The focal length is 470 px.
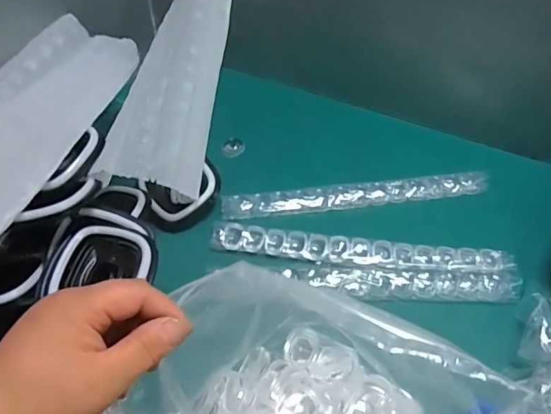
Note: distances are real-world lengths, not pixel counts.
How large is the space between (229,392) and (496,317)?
442mm

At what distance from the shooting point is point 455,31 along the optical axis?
37.85 inches

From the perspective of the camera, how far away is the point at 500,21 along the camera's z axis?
3.050 ft

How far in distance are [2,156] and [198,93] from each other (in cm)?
28.8

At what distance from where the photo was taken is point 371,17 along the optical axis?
38.46 inches

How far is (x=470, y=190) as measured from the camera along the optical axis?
84.0cm

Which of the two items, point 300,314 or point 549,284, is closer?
point 300,314

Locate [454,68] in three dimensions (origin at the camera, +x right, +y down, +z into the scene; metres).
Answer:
(0.363, -0.278, 0.968)

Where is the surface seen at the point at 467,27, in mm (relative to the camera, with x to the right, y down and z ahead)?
(382, -353, 953)

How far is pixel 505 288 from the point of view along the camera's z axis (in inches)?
27.42

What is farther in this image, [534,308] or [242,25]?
[242,25]

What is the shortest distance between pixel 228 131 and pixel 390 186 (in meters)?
0.335

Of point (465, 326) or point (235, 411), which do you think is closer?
point (235, 411)

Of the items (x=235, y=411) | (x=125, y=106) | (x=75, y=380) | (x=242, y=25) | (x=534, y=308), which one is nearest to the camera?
(x=75, y=380)

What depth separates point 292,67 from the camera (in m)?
0.969

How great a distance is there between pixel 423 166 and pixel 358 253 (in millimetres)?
317

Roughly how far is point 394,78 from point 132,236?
0.645 metres

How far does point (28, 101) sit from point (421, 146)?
70.5cm

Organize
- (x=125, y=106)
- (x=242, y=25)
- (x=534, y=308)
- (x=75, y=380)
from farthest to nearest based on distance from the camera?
(x=242, y=25), (x=125, y=106), (x=534, y=308), (x=75, y=380)

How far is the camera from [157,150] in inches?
27.37

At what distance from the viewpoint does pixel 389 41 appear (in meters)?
0.988

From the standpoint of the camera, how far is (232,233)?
0.755 m

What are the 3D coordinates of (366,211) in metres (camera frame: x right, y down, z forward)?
(0.186, 0.011, 0.961)
